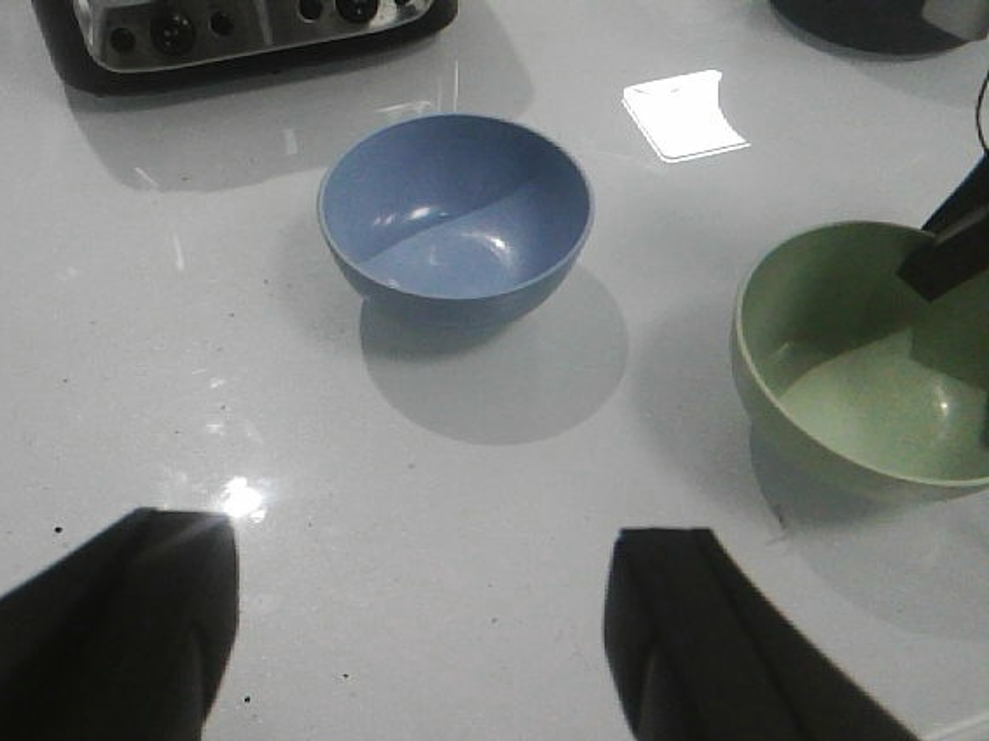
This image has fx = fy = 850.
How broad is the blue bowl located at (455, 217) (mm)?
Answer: I'd put it at 130 mm.
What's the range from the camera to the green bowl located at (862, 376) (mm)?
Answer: Maybe 408 mm.
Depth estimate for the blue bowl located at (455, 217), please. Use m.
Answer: Roughly 0.481 m from the viewpoint.
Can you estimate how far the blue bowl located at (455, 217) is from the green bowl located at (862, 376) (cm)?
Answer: My estimate is 22.3 cm.
